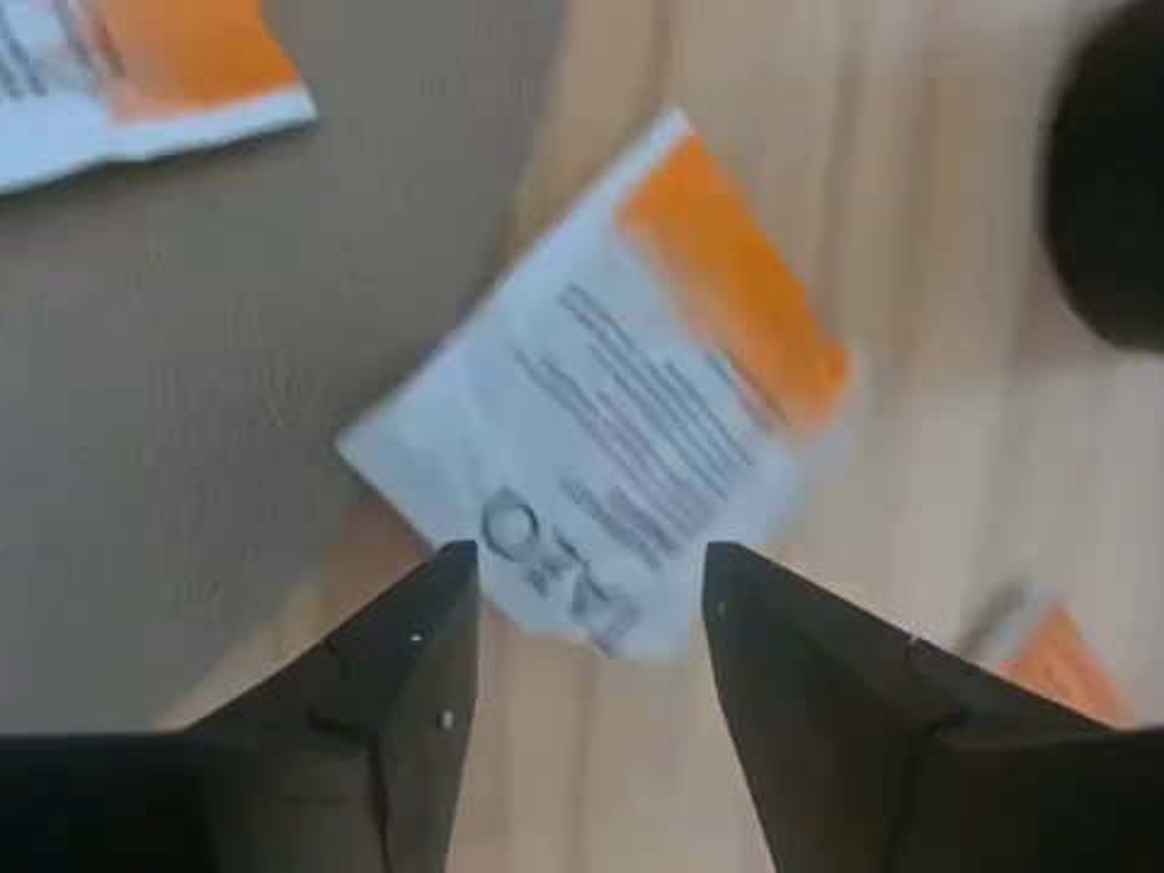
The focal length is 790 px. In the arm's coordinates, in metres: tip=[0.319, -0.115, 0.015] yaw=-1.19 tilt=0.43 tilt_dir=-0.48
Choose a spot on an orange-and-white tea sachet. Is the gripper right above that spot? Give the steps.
Orange-and-white tea sachet: at (605, 474)
Going straight down, the gripper lands at: (543, 540)
Offset right in the picture ≈ 0.013 m
Offset up in the picture ≈ 0.010 m
Picture right, in the arm's axes = (cos(yaw), sin(yaw)) = (cos(-1.19), sin(-1.19)) = (0.372, -0.928)
Picture up, in the arm's axes = (-sin(yaw), cos(yaw)) = (0.928, 0.372)
Move = offset right · picture right + offset up · picture up = 0.013 · (0.372, -0.928) + 0.010 · (0.928, 0.372) = (0.014, -0.008) m
Target = tip + move = (0.319, -0.115) + (0.014, -0.008) = (0.333, -0.123) m
Length of the move = √(0.014² + (-0.008)²) = 0.016 m
Lined up (within 0.02 m)? 0.016 < 0.02, so yes
